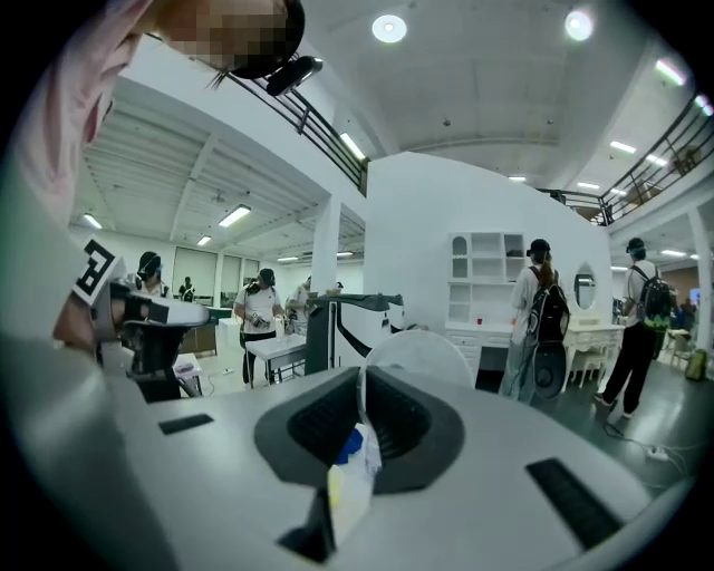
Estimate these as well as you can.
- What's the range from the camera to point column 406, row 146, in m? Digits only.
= 4.76
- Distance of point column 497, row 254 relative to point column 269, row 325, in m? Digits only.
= 2.88
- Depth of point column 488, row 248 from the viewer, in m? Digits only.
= 1.77
